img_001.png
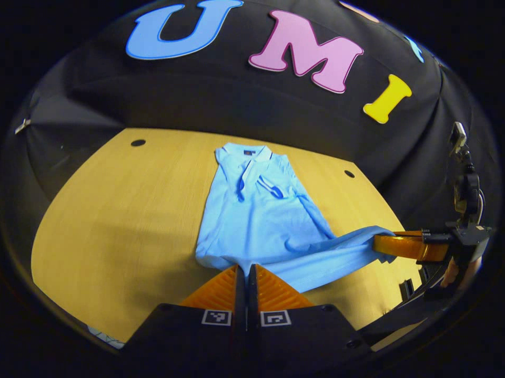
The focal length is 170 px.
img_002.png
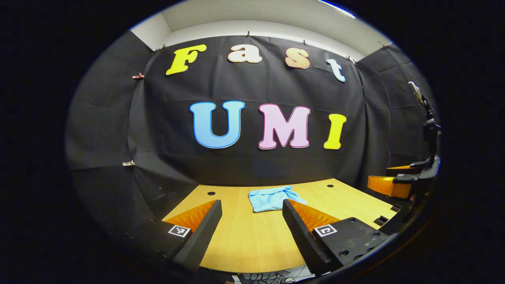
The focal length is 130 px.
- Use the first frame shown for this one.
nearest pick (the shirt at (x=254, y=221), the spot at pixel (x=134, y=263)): The spot at pixel (x=134, y=263)
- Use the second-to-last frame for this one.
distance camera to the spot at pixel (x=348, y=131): 59.6 cm
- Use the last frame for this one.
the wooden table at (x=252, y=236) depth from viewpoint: 35.1 cm
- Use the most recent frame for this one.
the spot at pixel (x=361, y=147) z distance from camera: 83.7 cm
